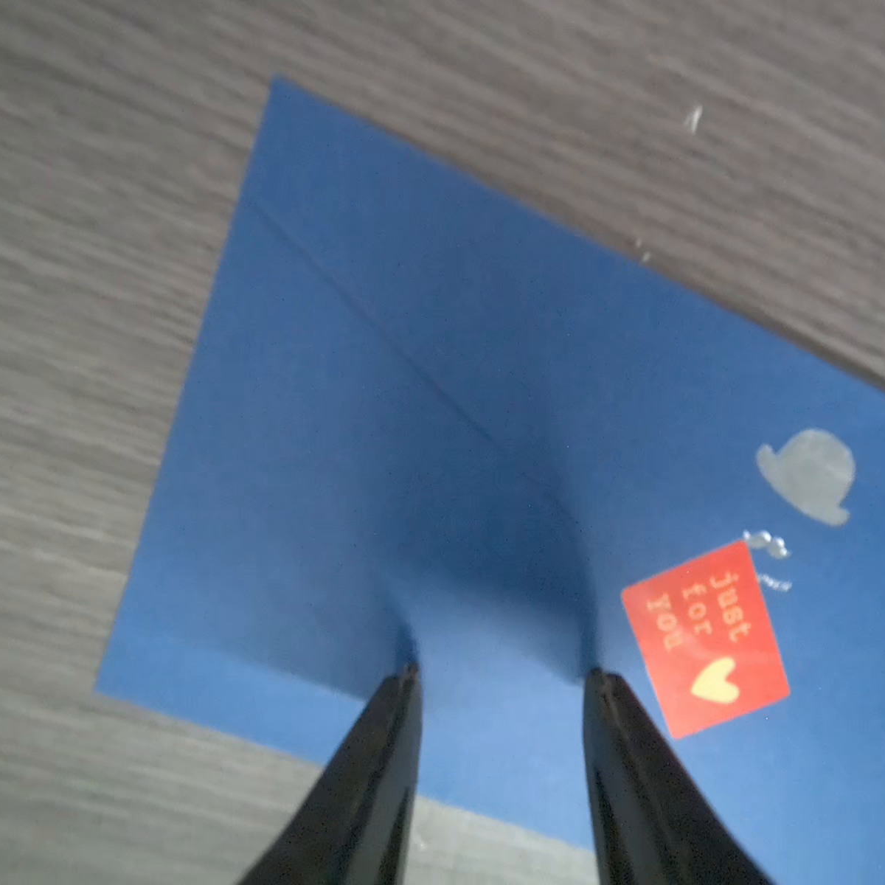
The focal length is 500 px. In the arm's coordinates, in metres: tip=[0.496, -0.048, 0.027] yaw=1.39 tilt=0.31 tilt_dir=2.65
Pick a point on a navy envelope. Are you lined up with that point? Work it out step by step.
Navy envelope: at (385, 367)
Spot straight below the gripper: (486, 684)
Gap right in the picture ≈ -0.018 m
Gap up in the picture ≈ 0.062 m
Picture right, in the arm's axes = (cos(yaw), sin(yaw)) = (cos(1.39), sin(1.39)) = (0.180, 0.984)
Picture up, in the arm's axes = (-sin(yaw), cos(yaw)) = (-0.984, 0.180)
Move = gap right × picture right + gap up × picture up = -0.018 × (0.180, 0.984) + 0.062 × (-0.984, 0.180) = (-0.064, -0.007) m
Target = tip + move = (0.496, -0.048) + (-0.064, -0.007) = (0.432, -0.055) m
Length of the move = √((-0.064)² + (-0.007)²) = 0.064 m
Lined up (within 0.02 m)? 0.064 ≥ 0.02, so no
